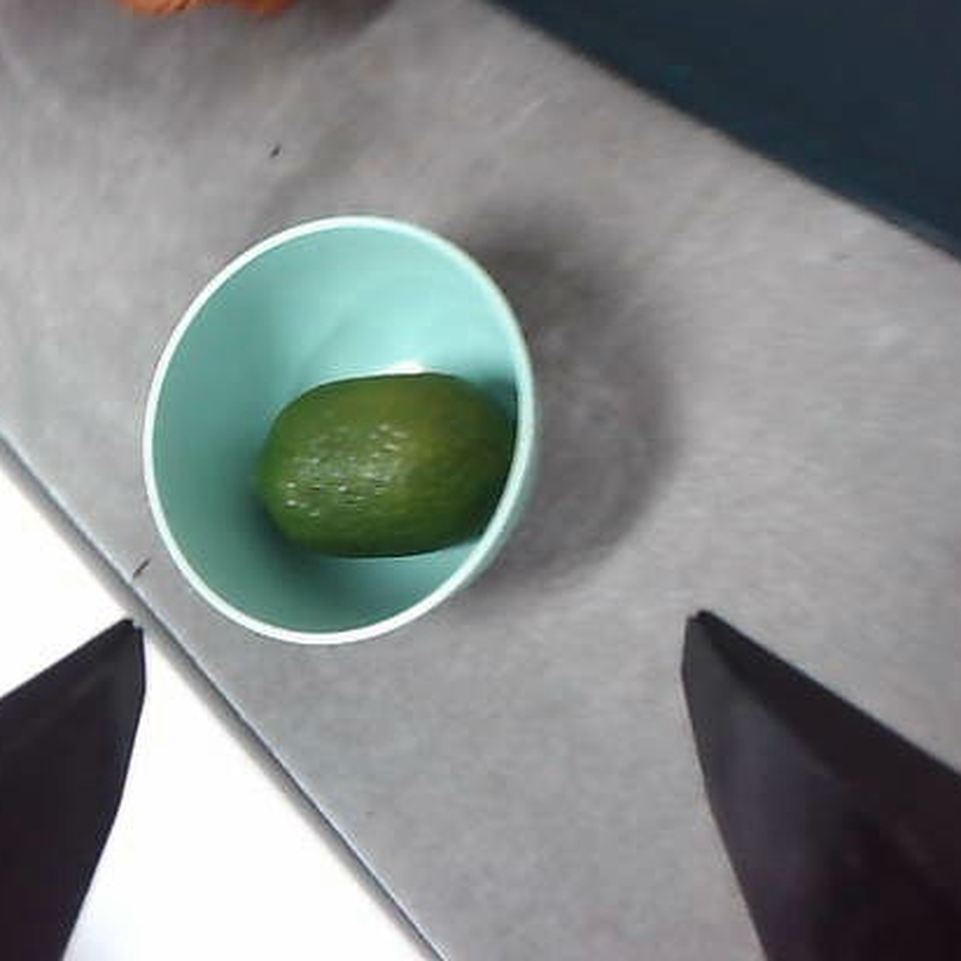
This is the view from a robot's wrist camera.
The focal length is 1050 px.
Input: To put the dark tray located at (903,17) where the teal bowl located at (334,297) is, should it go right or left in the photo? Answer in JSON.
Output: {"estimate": "left"}
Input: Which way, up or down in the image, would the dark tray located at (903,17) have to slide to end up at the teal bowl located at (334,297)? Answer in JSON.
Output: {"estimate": "down"}
